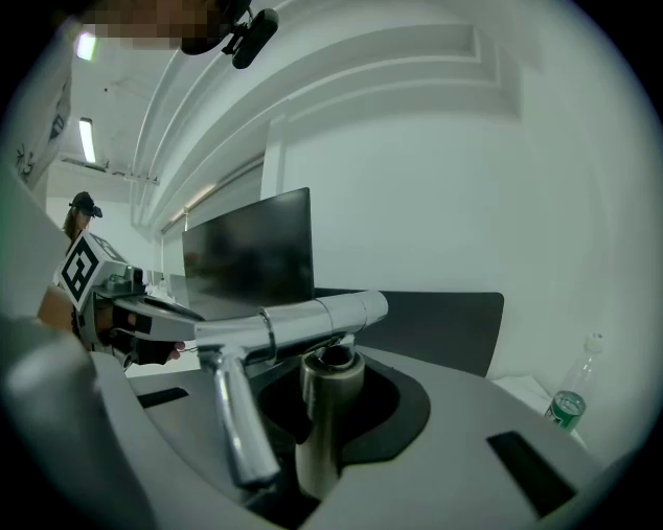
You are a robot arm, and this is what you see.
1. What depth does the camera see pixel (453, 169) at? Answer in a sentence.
It's roughly 31.0 centimetres from the lens.
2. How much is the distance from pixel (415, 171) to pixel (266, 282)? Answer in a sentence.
I get 46.2 centimetres.
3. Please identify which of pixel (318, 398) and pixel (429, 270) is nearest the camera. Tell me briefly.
Pixel (318, 398), it seems.
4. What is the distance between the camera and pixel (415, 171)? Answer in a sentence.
I'd estimate 35.4 centimetres.
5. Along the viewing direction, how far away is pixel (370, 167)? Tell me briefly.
Close to 40.5 centimetres.
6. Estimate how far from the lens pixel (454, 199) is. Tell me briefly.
Estimated at 31.8 centimetres.
